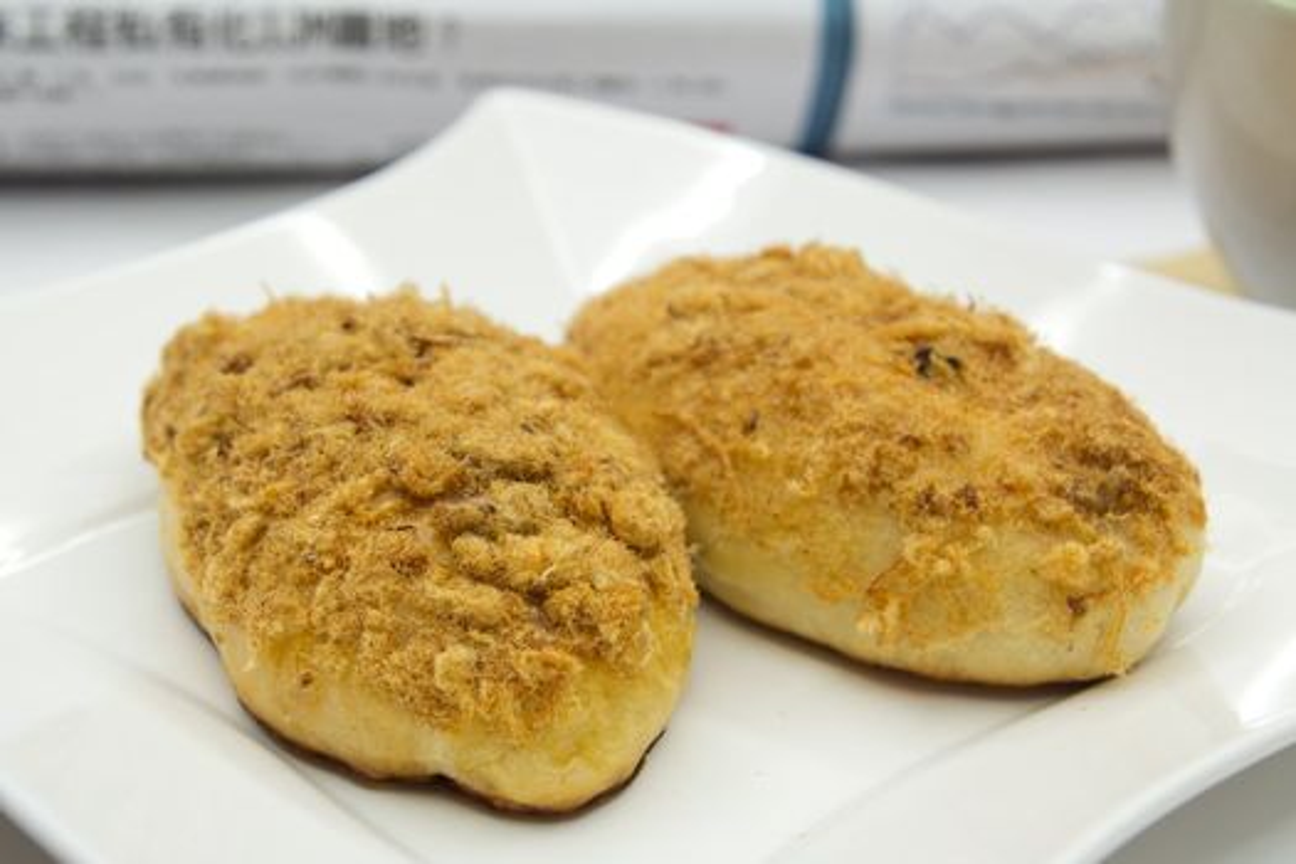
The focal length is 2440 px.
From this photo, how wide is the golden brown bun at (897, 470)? approximately 6.3 centimetres
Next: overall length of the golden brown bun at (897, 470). approximately 11.5 centimetres
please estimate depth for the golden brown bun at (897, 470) approximately 41.7 centimetres
